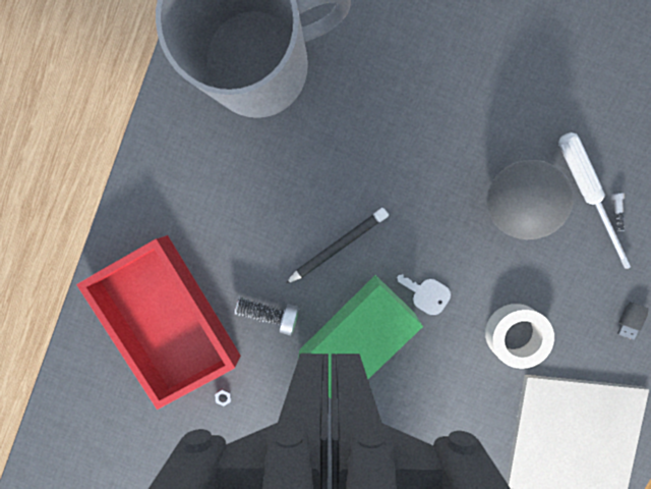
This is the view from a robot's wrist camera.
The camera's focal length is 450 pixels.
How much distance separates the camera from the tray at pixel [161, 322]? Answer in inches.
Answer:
Estimated at 15.4 in.
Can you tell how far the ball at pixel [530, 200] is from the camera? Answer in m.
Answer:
Around 0.318 m.
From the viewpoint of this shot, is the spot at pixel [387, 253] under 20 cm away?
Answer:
no
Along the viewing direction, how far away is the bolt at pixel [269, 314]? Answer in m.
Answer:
Roughly 0.375 m.
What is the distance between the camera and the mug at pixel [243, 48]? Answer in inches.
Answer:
14.1 in from the camera.
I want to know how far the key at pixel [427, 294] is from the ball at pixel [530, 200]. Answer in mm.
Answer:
About 115 mm apart.
